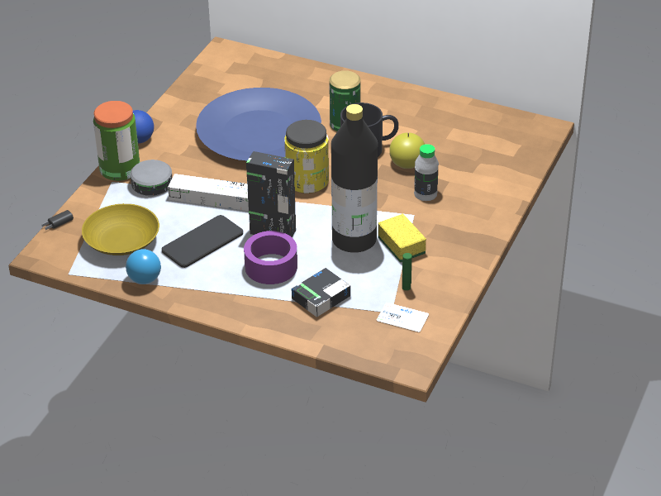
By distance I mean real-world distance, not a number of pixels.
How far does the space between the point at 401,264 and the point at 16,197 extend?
1.824 m

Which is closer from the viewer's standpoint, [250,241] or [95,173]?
[250,241]

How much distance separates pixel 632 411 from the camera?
388.8 cm

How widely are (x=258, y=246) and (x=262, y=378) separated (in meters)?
0.977

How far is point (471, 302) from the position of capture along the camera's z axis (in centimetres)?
298.2

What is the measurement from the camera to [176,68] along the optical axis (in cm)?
504.7

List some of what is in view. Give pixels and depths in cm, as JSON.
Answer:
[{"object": "ball", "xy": [143, 266], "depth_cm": 298.2}]

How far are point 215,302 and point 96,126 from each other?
479 millimetres

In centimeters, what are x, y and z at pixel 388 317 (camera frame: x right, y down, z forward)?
(10.8, 12.8, 295.1)

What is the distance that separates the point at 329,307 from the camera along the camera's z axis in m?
2.966

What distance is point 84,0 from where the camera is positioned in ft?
17.596

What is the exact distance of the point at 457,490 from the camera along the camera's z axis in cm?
370.0

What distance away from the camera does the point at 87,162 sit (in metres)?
4.674

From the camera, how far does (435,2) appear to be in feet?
11.074

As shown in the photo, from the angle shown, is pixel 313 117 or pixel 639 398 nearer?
pixel 313 117

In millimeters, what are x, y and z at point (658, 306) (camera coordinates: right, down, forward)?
(862, 153, 4176)

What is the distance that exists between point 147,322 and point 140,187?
3.232 ft

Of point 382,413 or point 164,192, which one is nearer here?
point 164,192
